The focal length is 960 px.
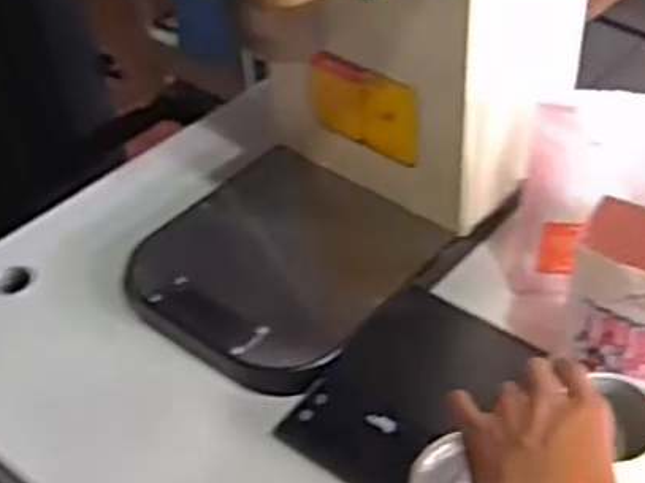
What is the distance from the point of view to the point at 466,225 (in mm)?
816

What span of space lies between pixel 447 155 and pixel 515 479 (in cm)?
42.3

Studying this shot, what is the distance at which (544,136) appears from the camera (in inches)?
28.05

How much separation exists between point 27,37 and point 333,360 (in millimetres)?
980

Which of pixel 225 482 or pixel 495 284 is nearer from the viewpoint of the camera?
pixel 225 482

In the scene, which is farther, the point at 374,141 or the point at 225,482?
the point at 374,141

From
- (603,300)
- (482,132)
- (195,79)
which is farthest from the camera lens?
(195,79)

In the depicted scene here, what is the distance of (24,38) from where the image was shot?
153.6 centimetres

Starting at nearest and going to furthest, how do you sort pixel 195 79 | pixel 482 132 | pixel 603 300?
pixel 603 300 < pixel 482 132 < pixel 195 79

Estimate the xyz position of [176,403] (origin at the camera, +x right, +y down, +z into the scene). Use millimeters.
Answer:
(-108, 121, 729)

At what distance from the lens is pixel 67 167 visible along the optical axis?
166.1 centimetres

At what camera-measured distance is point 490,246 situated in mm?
846

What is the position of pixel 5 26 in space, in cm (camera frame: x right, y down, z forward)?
(-45.8, -31.1, 151.2)

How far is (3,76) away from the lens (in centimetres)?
154.0

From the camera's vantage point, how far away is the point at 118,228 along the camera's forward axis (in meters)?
0.90

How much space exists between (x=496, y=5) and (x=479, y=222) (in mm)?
195

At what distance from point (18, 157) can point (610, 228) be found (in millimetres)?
1183

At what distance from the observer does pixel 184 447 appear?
702mm

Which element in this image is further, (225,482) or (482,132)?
(482,132)

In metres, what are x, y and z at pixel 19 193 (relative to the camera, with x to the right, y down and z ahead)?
(-0.483, -0.073, 1.638)

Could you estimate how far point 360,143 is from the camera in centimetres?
83.6

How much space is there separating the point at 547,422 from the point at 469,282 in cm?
35.8

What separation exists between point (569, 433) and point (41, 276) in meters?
0.54
